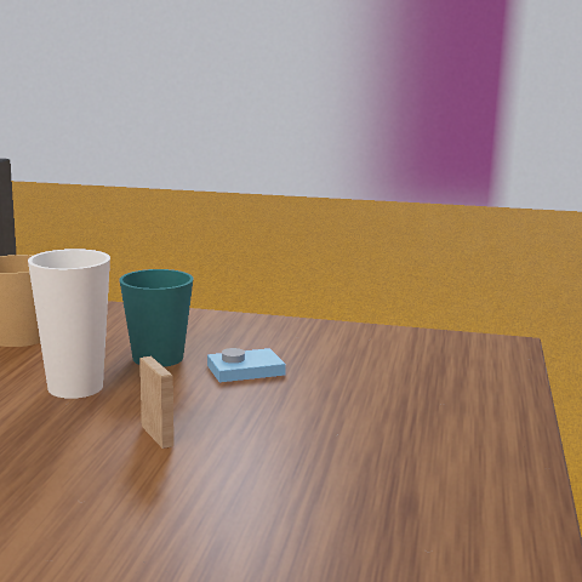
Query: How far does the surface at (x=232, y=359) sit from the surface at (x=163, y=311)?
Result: 75 millimeters
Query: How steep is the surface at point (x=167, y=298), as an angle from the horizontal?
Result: 82 deg
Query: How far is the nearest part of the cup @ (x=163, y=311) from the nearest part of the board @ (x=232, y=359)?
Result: 25 millimeters
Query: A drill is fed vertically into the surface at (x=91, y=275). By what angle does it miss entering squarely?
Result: 85 deg
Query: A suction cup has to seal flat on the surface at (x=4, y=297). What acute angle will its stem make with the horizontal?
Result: 3 deg
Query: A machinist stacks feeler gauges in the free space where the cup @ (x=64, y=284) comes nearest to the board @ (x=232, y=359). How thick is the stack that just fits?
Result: 97 millimeters
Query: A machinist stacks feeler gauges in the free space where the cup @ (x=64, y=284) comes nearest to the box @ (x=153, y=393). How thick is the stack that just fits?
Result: 73 millimeters
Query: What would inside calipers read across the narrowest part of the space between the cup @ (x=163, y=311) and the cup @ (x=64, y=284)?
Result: 32 millimeters
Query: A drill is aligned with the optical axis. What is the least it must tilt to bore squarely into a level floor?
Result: 73 deg
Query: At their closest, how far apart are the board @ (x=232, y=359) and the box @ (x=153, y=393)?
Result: 100 millimeters
